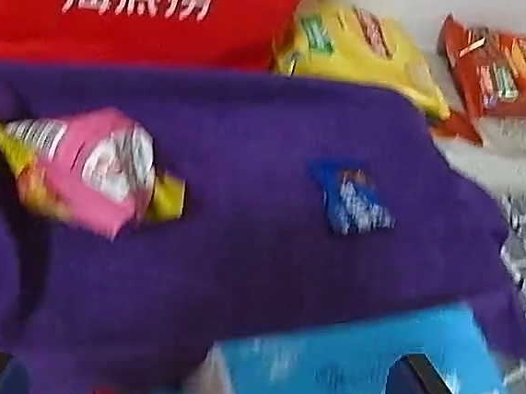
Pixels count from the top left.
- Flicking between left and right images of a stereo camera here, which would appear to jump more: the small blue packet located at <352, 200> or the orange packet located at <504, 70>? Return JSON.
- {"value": "the small blue packet"}
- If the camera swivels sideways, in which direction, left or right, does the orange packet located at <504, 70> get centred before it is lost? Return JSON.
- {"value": "right"}
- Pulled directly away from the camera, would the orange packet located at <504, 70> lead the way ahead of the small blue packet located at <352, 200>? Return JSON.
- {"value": "yes"}
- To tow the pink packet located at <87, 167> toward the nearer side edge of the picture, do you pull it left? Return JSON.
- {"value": "yes"}
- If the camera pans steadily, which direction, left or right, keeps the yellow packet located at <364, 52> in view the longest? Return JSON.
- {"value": "right"}
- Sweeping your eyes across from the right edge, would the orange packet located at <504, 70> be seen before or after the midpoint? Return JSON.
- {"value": "before"}
